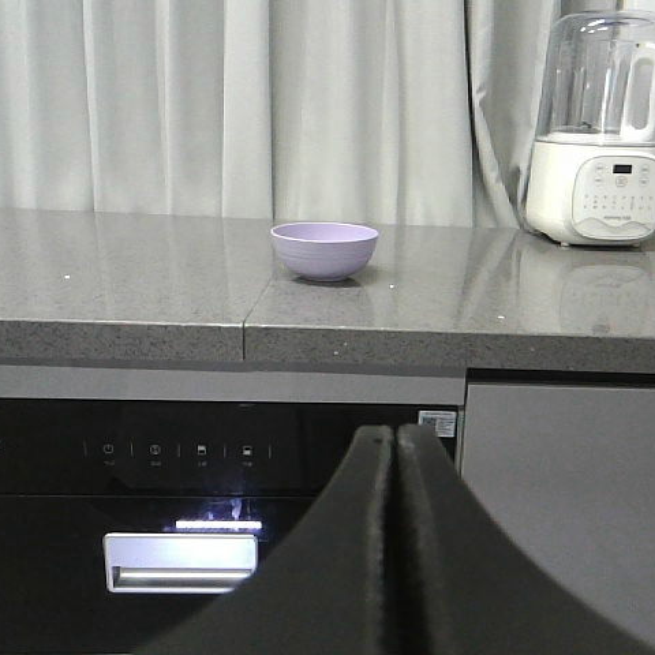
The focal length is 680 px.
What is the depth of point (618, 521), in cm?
75.7
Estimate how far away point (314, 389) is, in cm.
70.0
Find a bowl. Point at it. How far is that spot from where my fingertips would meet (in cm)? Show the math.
Where the fingertips would meet: at (397, 475), depth ≈ 12.0 cm
Bowl: at (321, 251), depth ≈ 79.0 cm
Ahead = object depth - fingertip depth = 79.0 - 12.0 = 67.0 cm
Right of the fingertips ≈ -8.8 cm
Down from the fingertips ≈ -9.3 cm
Distance = √(ahead² + right² + down²) = √(67.0² + (-8.8)² + (-9.3)²) = 68.2 cm
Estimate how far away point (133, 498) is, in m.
0.73
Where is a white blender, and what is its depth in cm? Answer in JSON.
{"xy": [597, 176], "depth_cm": 106.2}
